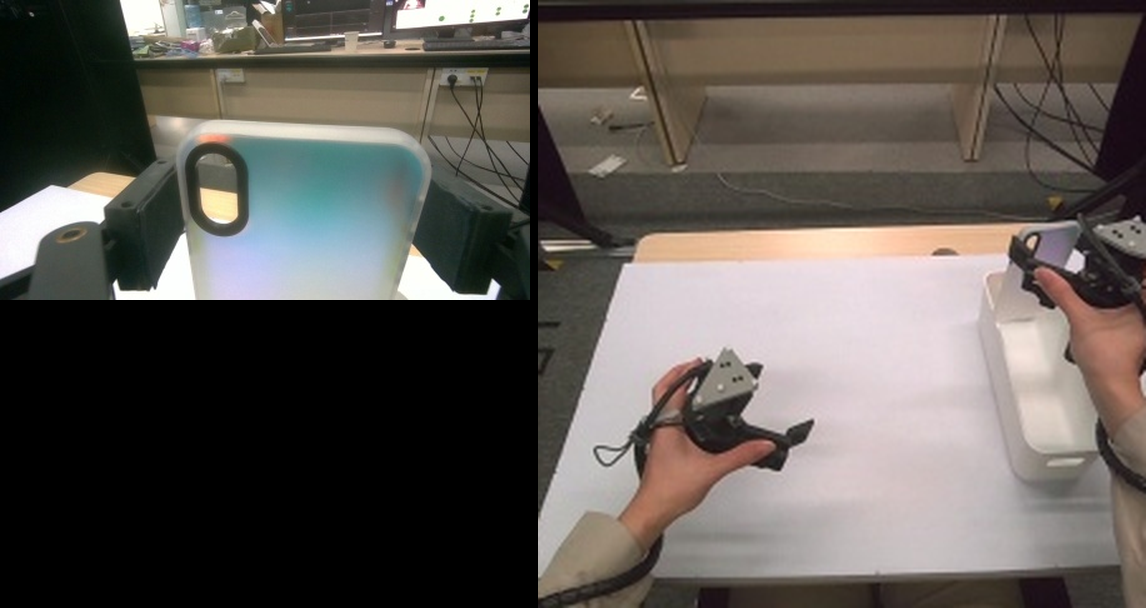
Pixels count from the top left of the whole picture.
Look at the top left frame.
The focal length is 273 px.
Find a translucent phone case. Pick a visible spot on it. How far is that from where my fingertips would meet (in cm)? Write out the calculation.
Where the fingertips would meet: at (286, 166), depth ≈ 11.2 cm
Translucent phone case: at (300, 212), depth ≈ 7.8 cm
Forward = object depth − fingertip depth = 7.8 − 11.2 = -3.4 cm
Right of the fingertips ≈ 0.1 cm
Down from the fingertips ≈ 1.1 cm
Straight-line distance = √(forward² + right² + down²) = √((-3.4)² + 0.1² + 1.1²) = 3.6 cm
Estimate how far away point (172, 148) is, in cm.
225.5
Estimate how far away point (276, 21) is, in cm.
171.8
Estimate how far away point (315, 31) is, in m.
1.690
